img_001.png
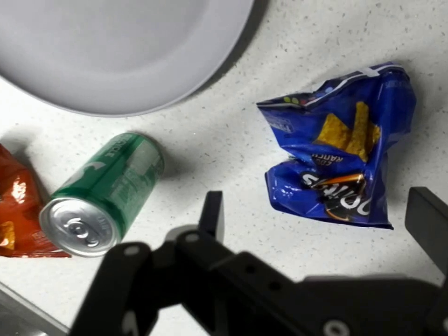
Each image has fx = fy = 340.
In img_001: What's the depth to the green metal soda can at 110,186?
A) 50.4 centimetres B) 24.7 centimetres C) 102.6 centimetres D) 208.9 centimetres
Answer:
B)
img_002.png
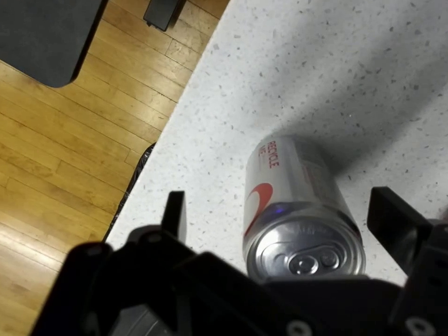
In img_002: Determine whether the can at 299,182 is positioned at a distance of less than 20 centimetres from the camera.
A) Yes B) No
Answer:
A)
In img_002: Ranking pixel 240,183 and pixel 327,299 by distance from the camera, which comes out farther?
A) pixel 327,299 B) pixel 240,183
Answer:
B)
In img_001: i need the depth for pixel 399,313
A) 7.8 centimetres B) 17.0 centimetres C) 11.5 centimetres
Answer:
A)
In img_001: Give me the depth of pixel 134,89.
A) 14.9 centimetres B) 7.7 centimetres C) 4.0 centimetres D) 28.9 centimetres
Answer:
D)
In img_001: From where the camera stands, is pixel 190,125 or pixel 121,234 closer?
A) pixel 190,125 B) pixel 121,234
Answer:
B)
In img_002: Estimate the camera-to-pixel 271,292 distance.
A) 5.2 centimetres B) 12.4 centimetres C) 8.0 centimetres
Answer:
C)
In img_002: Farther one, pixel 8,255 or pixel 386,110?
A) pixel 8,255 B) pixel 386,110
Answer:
A)
